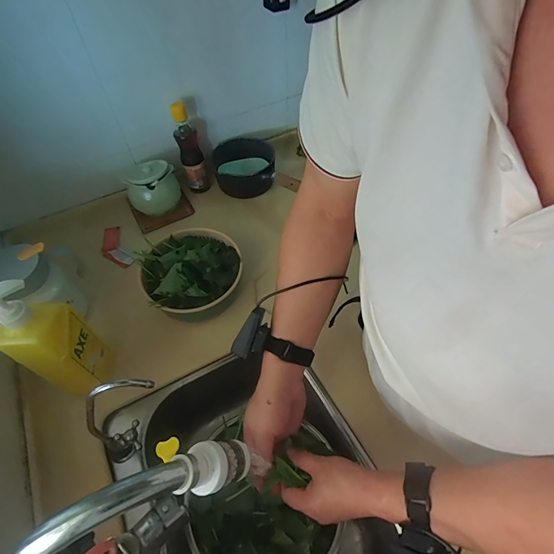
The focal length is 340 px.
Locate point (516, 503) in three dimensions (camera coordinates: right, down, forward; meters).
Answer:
(0.201, 0.190, 0.286)

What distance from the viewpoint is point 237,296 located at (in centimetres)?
72.1

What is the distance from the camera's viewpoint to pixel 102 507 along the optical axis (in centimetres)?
25.2

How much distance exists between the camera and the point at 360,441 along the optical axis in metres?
0.55

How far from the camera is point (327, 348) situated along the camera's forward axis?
0.64 m

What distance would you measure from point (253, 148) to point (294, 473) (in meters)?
0.81

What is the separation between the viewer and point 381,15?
22.5 cm

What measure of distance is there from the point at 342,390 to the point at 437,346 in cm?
30.7

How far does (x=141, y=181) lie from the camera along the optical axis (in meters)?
0.76

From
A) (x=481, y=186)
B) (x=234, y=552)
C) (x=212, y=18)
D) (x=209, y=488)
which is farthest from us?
(x=212, y=18)

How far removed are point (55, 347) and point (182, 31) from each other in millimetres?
715

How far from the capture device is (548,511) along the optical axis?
267 millimetres

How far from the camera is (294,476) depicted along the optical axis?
0.46 m

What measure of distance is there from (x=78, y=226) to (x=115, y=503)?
772 mm

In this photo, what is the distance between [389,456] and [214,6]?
0.98m

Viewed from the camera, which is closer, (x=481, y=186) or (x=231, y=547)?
(x=481, y=186)

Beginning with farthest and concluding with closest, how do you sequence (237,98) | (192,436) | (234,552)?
(237,98), (192,436), (234,552)

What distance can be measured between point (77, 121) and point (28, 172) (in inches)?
7.29

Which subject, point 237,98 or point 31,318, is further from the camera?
point 237,98

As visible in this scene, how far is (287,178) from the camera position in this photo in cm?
78.6

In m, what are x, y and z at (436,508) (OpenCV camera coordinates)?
(0.156, 0.226, 0.333)

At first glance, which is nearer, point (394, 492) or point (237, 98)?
point (394, 492)

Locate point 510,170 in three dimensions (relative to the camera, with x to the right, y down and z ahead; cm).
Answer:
(13.8, -6.3, 20.1)
